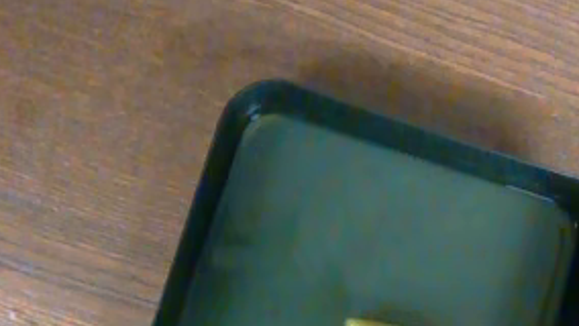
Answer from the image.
Question: Pixel 155,64 closer than 100 millimetres to the lens? Answer yes or no.
Answer: no

Question: What's the depth of pixel 143,51 in this frame in mm? No need to be exact. Don't use digits.
Answer: three hundred thirty-six millimetres

Question: Can you tell if pixel 92,316 is more than 500 millimetres away from the camera? Answer yes or no.
Answer: no

Question: Estimate the distance between the camera and pixel 302,60. Answer in mm. No need to be exact. Don't use digits.
Answer: three hundred thirty-eight millimetres

Question: Camera-to-pixel 196,255 range in mm? No need to be exact. Don't use digits.
Answer: three hundred eighteen millimetres

Question: Find the depth of pixel 467,76. Answer in mm. No need to be exact. Don't use digits.
Answer: three hundred forty millimetres

